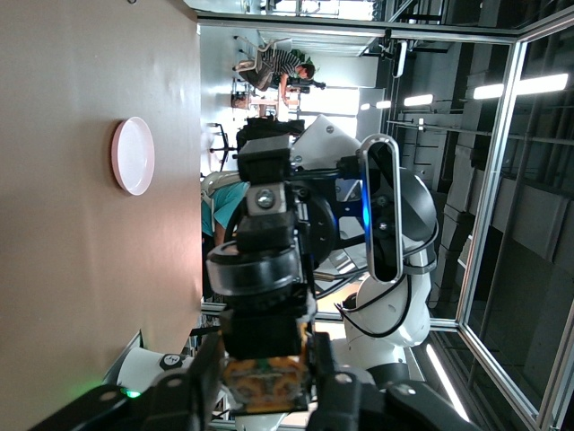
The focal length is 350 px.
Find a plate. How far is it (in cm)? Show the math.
Location: (132, 144)
Endpoints: (132, 117), (132, 194)
Size in pixels = 194 - 117 = 77 px
Real size ≈ 17.6 cm
Depth = focal length * real size / size in pixels = 350 * 17.6 / 77 = 80.0 cm
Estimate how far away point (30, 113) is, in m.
0.514
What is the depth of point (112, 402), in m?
0.108
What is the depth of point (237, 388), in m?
0.137
